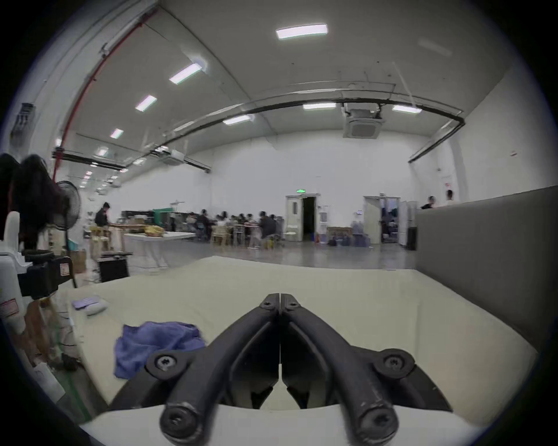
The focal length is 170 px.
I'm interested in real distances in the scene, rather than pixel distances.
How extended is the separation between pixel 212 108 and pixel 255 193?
441.0cm

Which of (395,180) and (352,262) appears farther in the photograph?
(395,180)

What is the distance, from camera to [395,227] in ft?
20.215

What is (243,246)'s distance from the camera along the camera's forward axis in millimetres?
5631

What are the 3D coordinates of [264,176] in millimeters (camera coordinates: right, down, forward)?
(-716, -2300, 7826)

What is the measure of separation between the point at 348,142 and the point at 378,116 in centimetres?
390.5

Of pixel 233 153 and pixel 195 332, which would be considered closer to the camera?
pixel 195 332

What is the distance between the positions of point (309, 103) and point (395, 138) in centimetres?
559.5

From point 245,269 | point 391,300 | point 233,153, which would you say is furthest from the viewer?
point 233,153

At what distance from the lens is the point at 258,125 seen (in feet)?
19.178

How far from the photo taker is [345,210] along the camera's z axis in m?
6.760

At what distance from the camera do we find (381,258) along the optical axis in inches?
157.17

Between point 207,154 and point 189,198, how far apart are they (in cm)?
290.0

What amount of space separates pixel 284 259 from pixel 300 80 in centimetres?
538.2

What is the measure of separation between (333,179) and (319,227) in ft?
7.307

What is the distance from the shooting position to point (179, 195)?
944.8 cm

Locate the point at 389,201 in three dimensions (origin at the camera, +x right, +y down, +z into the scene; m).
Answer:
(4.904, -0.954, 6.215)

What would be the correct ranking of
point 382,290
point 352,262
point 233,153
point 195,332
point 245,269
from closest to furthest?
point 195,332
point 382,290
point 245,269
point 352,262
point 233,153

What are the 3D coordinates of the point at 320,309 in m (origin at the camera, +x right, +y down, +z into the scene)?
(0.188, 0.386, 0.660)

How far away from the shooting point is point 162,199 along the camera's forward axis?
32.316 feet

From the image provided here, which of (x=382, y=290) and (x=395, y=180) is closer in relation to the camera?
(x=382, y=290)

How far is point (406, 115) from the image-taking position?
14.583 ft

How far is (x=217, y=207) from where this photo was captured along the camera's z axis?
857.0 centimetres
